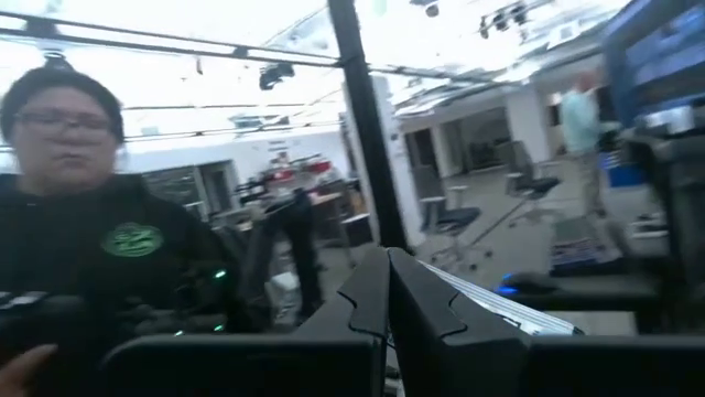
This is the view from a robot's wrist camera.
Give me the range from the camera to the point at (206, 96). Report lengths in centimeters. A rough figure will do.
The depth is 415 centimeters.
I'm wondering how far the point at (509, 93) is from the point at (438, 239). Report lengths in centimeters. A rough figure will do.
231 centimeters
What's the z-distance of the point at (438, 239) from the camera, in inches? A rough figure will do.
186 inches.
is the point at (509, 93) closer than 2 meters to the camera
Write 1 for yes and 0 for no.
0
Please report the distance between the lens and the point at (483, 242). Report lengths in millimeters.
It's about 4384 millimeters away.
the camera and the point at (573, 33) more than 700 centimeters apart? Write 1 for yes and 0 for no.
0
